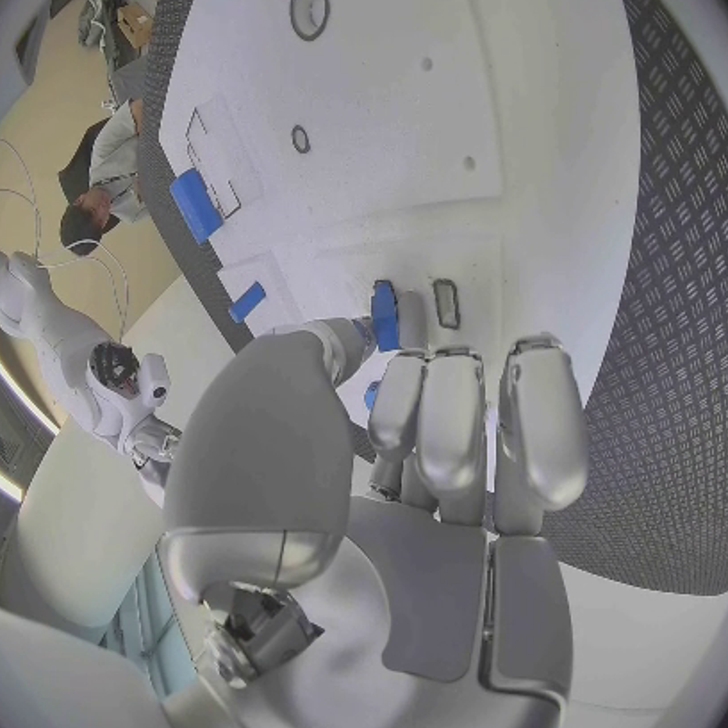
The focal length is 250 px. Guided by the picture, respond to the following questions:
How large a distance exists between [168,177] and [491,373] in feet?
1.405

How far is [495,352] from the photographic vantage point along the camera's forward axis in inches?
4.48

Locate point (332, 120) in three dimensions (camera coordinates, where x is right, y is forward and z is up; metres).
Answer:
(-0.013, 0.084, 0.084)

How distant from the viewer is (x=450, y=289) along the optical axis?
0.105 m

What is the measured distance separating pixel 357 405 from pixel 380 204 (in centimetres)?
21.5

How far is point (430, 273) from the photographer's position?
4.27 inches

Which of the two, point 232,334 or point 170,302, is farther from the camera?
point 170,302

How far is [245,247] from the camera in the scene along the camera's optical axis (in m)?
0.214

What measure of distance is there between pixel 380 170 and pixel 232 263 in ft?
0.775

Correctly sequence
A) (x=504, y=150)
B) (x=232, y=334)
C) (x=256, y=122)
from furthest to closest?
(x=232, y=334) → (x=256, y=122) → (x=504, y=150)

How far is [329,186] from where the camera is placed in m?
0.108

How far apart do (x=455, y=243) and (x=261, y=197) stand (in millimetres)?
141

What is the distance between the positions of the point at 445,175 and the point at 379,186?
30 millimetres

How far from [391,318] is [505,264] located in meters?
0.059

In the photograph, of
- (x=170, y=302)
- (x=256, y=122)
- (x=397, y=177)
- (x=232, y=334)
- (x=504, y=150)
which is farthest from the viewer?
(x=170, y=302)

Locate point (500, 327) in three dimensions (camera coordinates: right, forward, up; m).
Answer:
(0.065, 0.104, 0.014)

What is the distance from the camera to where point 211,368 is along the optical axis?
1.305 metres

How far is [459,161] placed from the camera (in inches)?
2.73

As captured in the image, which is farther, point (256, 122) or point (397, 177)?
point (256, 122)

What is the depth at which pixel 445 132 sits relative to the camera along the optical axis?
0.066 meters

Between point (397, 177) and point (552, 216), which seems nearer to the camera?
point (552, 216)

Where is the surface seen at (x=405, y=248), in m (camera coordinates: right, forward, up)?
(0.020, 0.109, 0.044)

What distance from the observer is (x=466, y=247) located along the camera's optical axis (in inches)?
3.58
